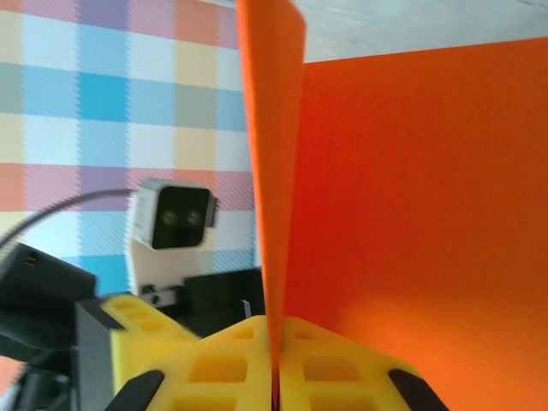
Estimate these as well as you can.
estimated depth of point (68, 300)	0.22 metres
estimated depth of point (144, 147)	0.67 metres
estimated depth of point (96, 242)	0.65 metres
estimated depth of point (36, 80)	0.59 metres
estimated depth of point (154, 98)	0.67 metres
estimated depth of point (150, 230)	0.20 metres
